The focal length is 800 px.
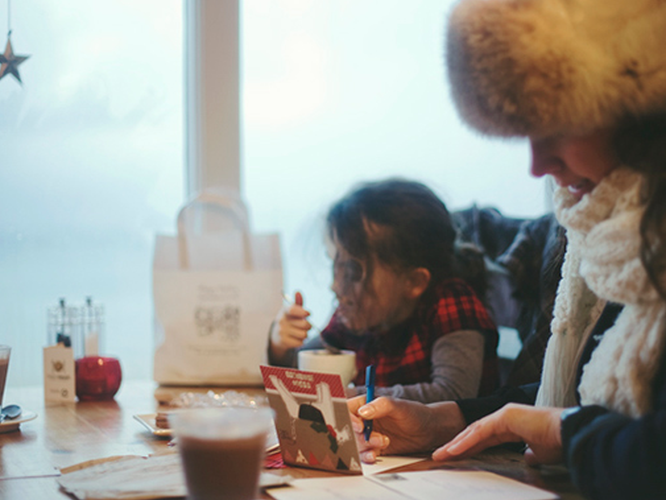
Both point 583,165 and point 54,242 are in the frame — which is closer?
point 583,165

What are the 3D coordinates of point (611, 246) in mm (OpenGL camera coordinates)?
(335, 5, -951)

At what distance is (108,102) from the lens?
2.26 metres

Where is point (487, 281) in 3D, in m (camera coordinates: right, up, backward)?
(0.37, -0.08, -1.92)

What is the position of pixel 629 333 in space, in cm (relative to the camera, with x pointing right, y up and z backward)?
(36, -10, -96)

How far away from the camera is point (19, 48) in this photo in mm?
2167

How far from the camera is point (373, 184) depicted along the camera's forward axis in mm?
1923

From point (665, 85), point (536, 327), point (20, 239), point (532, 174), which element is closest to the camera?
point (665, 85)

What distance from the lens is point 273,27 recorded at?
2.40 meters

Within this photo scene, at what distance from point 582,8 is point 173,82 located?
1622 millimetres

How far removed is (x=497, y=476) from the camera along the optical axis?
1.04 m

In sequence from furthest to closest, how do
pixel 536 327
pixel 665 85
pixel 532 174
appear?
1. pixel 536 327
2. pixel 532 174
3. pixel 665 85

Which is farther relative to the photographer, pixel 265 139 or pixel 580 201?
pixel 265 139

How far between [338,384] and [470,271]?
3.10 ft

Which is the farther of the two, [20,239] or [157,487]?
[20,239]

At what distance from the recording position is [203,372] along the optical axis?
1.99 m

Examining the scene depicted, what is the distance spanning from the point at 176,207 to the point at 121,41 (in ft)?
1.59

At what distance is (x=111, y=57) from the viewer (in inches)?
89.0

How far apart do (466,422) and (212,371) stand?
874 mm

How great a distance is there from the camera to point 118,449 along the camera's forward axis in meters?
1.25

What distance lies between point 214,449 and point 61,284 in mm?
1556

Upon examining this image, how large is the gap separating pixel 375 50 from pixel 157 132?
0.72m

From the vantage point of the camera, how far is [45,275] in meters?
2.20
